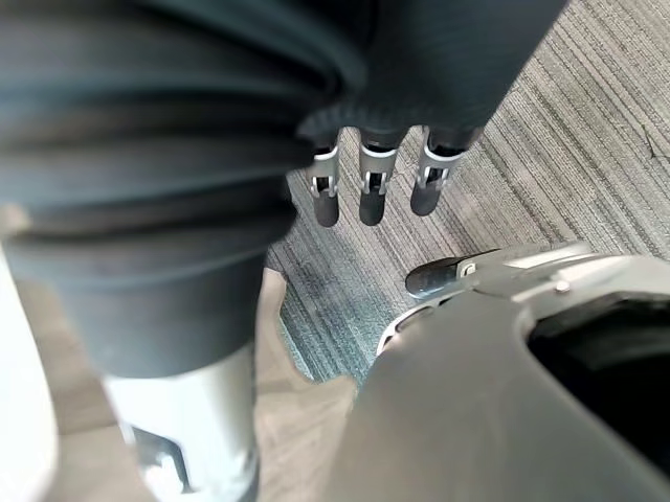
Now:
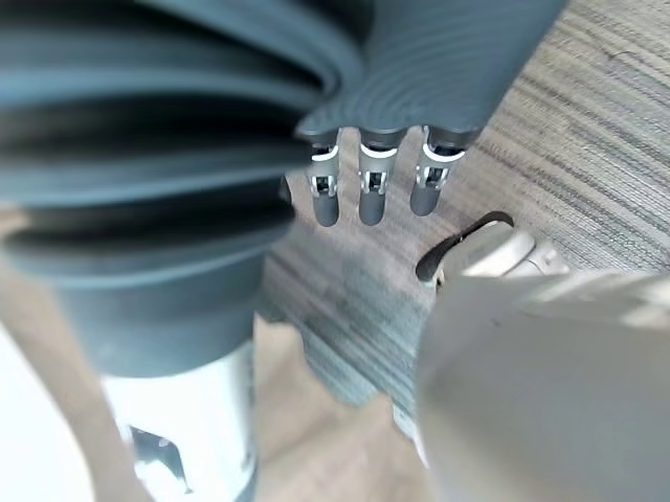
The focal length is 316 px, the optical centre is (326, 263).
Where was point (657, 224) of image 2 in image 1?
hidden
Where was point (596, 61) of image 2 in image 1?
[638, 154]
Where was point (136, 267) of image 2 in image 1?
on the gripper
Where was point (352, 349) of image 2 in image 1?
[306, 334]
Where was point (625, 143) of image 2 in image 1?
[634, 236]
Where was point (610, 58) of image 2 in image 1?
[651, 157]
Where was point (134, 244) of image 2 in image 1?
on the gripper
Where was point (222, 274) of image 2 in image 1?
on the gripper
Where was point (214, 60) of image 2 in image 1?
on the gripper
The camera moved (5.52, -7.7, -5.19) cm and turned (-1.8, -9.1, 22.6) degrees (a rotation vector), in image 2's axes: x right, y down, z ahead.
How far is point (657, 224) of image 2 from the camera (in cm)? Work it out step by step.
Match in image 1: hidden, so can't triangulate
Estimated depth ≈ 45.7 cm
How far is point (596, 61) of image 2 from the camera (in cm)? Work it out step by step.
Match in image 1: (638, 154)
Lens distortion: small
Without the rotation = (638, 154) rotated by (1.8, 9.1, -22.6) degrees = (675, -25)
Shift in y = -25 - 61 = -86 px
Pixels from centre = -25 - 263 = -288 px
Depth = (focal length × move down - pixels from centre × move ahead) / shift = (316 × (-7.7) - (-288) × (-5.19)) / (-86) = (-2433.2 - 1494.72) / (-86) = -3927.92 / (-86) = 45.7 cm
